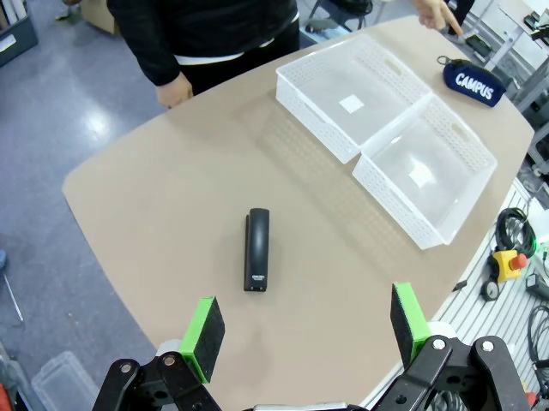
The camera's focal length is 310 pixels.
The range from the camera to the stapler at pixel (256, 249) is 42.2 cm.
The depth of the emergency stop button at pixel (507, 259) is 64.7 cm.
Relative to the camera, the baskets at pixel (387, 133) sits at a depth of 53.7 cm.
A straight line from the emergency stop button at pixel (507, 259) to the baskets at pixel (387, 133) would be 49.8 cm long.
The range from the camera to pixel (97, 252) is 42.5 cm.
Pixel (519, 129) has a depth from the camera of 75.1 cm.
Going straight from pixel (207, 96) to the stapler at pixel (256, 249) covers 33.3 cm.
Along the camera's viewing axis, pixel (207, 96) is 57.2 cm out.
